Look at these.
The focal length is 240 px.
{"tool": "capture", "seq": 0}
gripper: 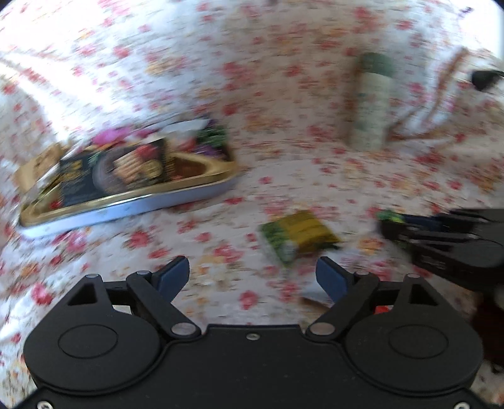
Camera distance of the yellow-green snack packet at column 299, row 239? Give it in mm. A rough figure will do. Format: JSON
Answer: {"answer_mm": 189}
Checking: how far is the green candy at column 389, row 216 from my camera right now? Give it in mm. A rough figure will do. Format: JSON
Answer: {"answer_mm": 222}
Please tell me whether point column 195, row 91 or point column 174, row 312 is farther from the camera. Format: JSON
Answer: {"answer": "point column 195, row 91"}
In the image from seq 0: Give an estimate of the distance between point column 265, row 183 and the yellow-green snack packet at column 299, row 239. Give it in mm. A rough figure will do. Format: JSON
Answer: {"answer_mm": 115}
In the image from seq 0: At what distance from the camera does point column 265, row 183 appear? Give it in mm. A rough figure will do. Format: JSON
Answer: {"answer_mm": 287}
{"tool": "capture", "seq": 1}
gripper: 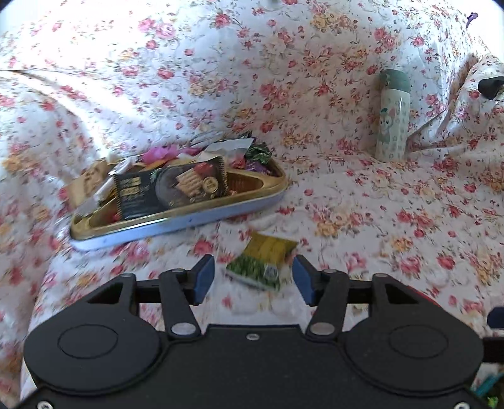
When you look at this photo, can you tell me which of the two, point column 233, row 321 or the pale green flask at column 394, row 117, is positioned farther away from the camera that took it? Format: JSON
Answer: {"answer": "pale green flask at column 394, row 117"}
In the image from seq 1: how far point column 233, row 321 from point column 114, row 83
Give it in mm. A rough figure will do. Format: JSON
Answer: {"answer_mm": 388}
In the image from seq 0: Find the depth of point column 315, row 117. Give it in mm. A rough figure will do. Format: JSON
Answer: {"answer_mm": 428}
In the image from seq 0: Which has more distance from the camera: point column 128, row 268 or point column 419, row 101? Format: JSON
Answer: {"answer": "point column 419, row 101"}
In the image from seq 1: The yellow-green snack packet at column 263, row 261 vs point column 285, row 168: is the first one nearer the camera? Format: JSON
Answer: {"answer": true}
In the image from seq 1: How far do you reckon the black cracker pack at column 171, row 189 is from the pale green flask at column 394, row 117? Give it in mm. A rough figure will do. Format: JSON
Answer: {"answer_mm": 408}
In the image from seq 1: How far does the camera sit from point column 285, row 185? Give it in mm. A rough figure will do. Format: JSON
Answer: {"answer_mm": 292}
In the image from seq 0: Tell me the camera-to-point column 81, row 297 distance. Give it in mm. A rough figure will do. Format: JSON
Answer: {"answer_mm": 71}
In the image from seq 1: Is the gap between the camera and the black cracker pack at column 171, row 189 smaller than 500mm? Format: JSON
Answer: {"answer": true}
